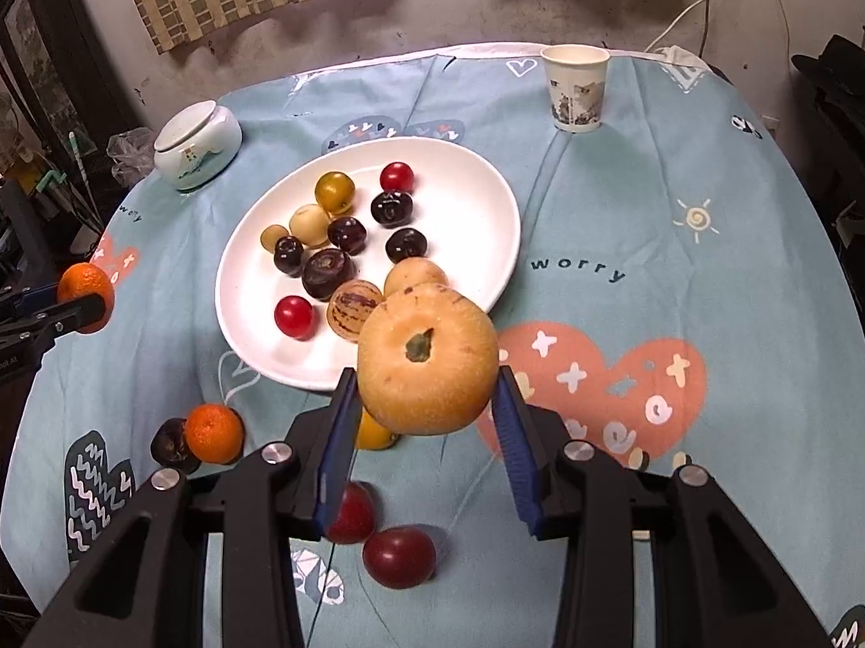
**the round tan fruit near 426,350, width
A rough figure will do.**
Around 0.04 metres

**Of the white plate near 465,205 and the round tan fruit near 426,350, which has the smaller depth?**
The round tan fruit

